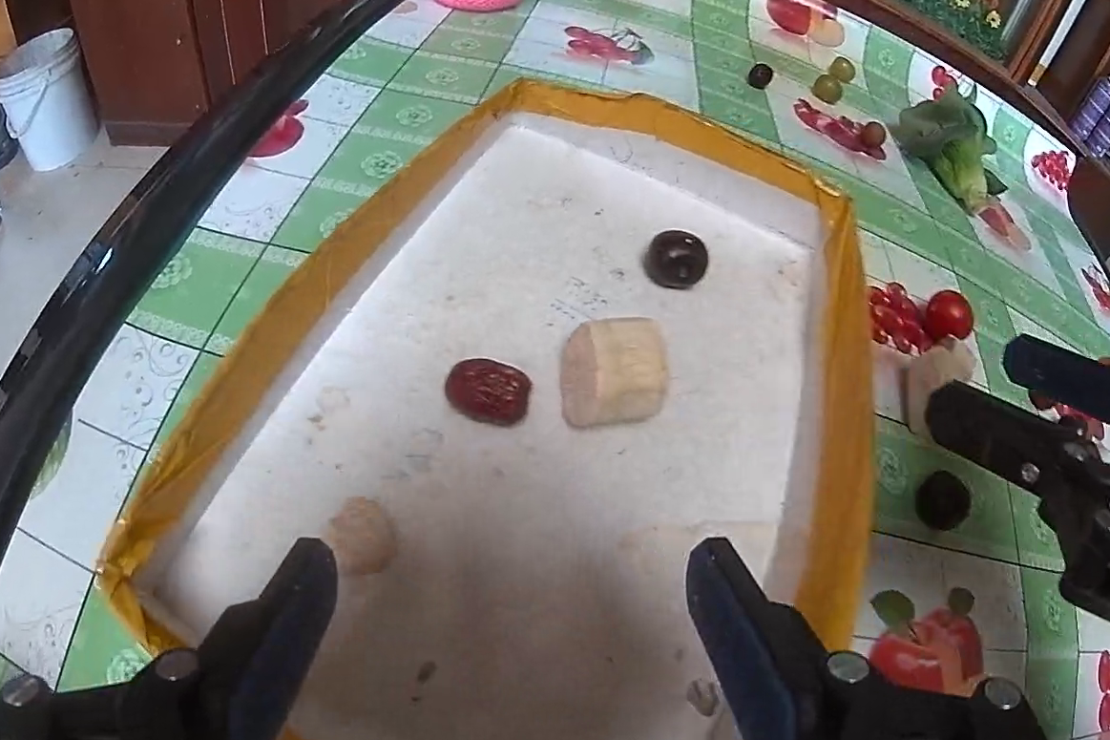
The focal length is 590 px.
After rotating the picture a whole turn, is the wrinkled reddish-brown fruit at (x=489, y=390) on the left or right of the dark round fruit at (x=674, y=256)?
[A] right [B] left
[B]
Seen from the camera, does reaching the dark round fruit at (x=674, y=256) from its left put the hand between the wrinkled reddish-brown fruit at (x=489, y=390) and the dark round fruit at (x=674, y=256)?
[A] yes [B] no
[A]
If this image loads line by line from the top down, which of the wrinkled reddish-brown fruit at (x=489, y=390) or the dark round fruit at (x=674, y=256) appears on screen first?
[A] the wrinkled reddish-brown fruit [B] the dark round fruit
[B]
